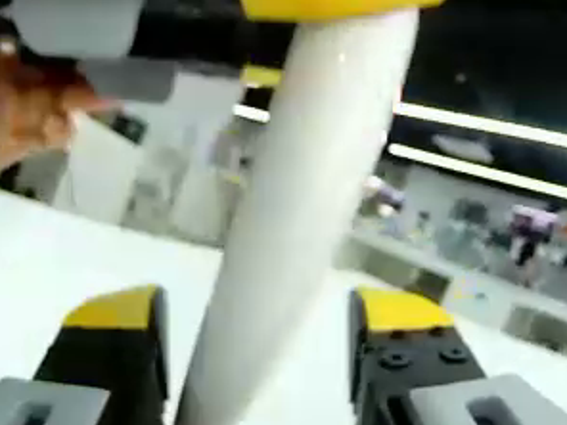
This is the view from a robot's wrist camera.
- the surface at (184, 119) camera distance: 4.36 metres
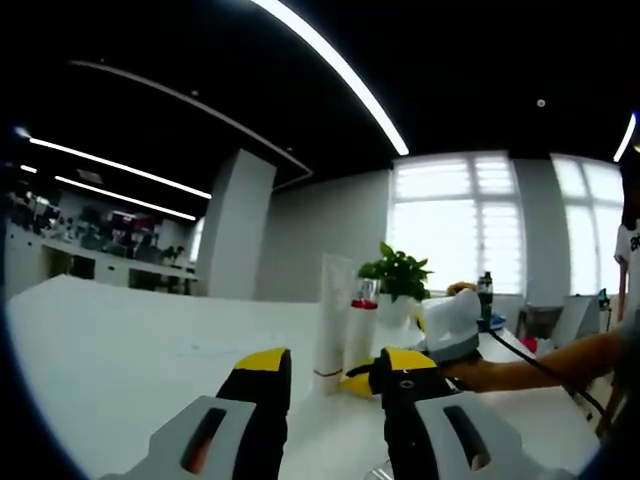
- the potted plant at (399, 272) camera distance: 0.93 metres
